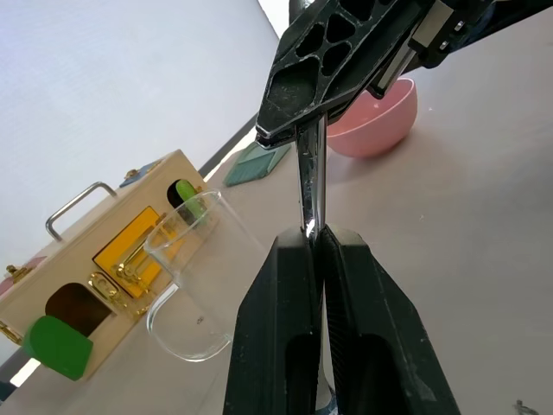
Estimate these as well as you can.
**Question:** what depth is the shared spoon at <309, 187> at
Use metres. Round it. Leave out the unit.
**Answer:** 0.10

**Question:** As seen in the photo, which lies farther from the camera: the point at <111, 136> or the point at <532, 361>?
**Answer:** point at <111, 136>

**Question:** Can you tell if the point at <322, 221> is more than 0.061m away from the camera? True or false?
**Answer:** true

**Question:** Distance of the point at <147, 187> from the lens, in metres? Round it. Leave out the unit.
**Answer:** 0.48

